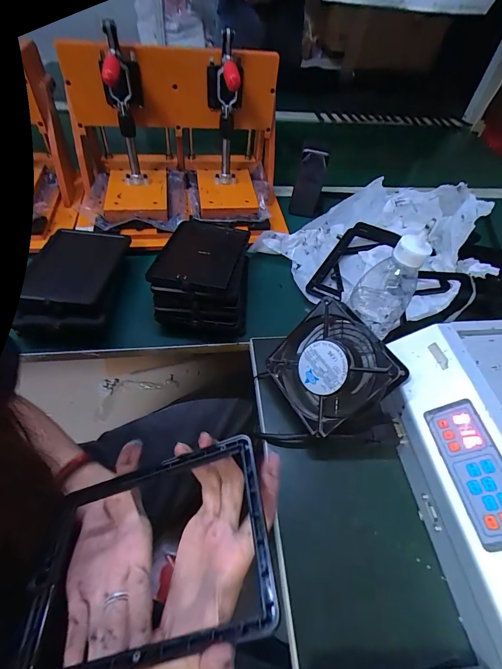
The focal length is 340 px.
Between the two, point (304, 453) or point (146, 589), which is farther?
point (304, 453)

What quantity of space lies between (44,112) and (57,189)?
12.3cm

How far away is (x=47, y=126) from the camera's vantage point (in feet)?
1.83

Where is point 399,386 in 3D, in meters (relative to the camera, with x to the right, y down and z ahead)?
(0.158, 0.056, 0.361)

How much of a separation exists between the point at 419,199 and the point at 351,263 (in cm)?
14.6

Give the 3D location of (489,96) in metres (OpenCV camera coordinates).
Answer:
(0.702, -0.702, 1.001)

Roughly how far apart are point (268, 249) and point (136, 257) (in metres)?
0.23

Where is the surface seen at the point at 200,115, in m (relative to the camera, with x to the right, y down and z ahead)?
(-0.085, -0.370, 0.574)

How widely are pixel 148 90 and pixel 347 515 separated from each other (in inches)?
26.32

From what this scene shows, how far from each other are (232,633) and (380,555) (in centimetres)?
21.3

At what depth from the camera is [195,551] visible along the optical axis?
26.4cm

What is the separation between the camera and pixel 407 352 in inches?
14.59

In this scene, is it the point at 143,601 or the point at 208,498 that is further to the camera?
the point at 208,498

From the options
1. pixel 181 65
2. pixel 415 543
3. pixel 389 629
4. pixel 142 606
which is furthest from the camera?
pixel 181 65

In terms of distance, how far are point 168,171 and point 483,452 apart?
2.196 ft

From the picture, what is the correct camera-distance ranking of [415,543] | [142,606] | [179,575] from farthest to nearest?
[415,543], [179,575], [142,606]

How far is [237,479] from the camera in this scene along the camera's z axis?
0.890 feet

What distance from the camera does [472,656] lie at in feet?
0.95

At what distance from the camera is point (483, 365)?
0.34m

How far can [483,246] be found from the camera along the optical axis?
2.016ft

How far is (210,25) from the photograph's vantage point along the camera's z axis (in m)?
1.96

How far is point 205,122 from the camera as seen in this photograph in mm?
584

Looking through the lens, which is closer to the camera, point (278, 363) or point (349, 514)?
point (349, 514)
